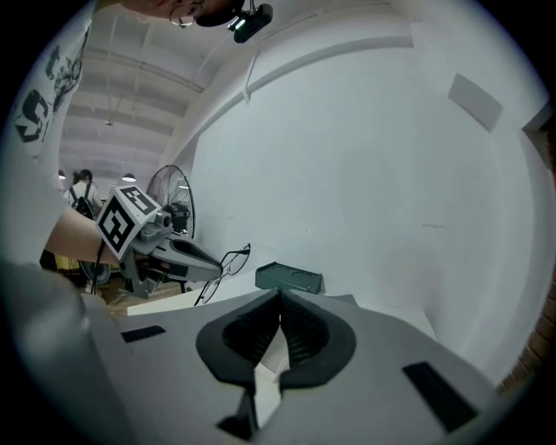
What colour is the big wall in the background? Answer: The wall is white or very pale grey.
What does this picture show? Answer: It is a fisheye view from a gripper with dark ridged fingers, with a second gripper carrying black-and-white markers on the left, a dark green box ahead and a large pale wall behind.
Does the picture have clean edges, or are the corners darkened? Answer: The corners are darkened.
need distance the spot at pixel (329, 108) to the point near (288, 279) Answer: Approx. 82.1 cm.
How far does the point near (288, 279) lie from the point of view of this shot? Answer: Approx. 49.4 cm.
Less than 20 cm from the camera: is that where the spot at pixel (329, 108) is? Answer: No.
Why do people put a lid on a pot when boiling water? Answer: A lid traps the heat, so the water boils faster.
